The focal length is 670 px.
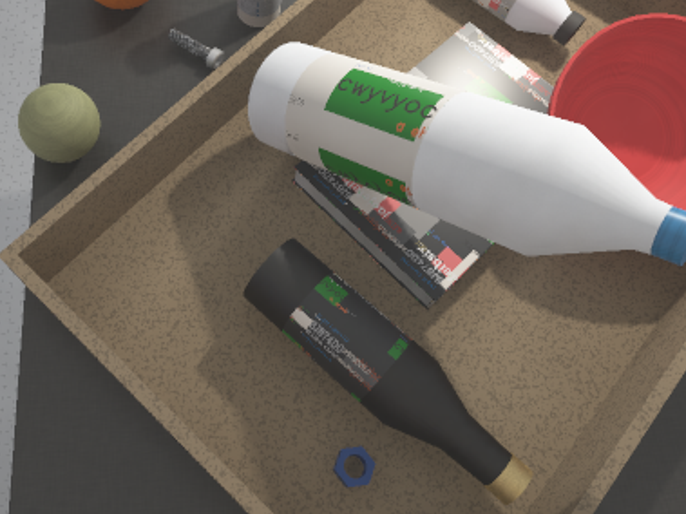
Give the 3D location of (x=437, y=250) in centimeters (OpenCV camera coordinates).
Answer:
(7.3, -0.6, 55.0)

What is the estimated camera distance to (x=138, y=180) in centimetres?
52.6

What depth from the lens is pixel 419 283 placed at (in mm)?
538

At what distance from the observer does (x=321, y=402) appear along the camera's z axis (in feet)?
1.708

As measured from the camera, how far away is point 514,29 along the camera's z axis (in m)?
0.673

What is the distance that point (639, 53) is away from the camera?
0.583 metres

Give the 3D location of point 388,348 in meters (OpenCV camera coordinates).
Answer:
(0.030, 0.063, 0.481)

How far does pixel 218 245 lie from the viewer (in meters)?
0.551

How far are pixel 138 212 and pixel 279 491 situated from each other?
0.810 ft

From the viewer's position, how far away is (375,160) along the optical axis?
0.465 m

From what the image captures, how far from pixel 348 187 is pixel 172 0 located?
0.889 feet

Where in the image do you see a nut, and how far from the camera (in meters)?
(364, 460), 0.499 meters

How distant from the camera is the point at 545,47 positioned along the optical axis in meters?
0.670

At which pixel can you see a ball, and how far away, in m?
(58,122), 0.505 m
